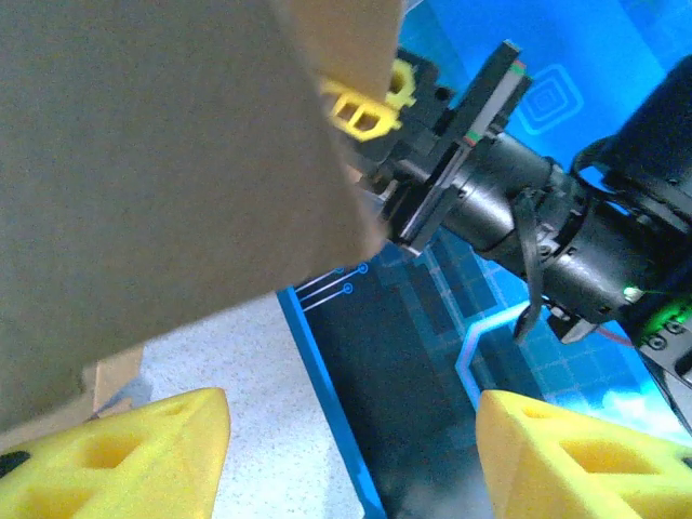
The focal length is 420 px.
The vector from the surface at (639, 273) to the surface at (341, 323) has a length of 21 inches.
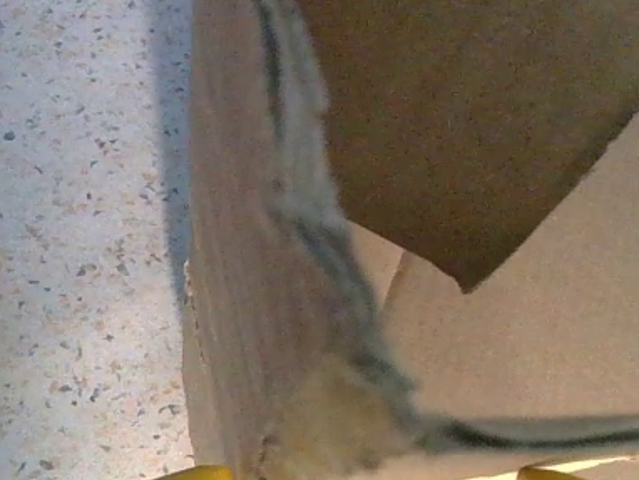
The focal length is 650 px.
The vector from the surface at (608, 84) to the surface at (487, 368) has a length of 7 inches.
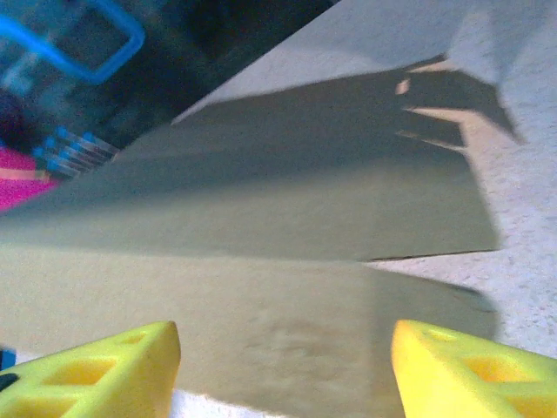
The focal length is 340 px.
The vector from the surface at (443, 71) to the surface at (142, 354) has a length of 18 inches.
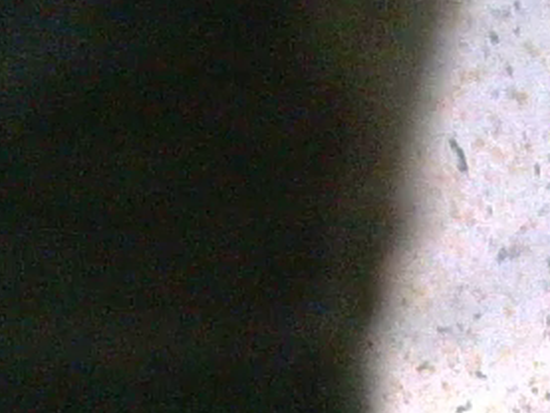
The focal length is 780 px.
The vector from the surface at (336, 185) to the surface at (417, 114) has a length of 1 inch.
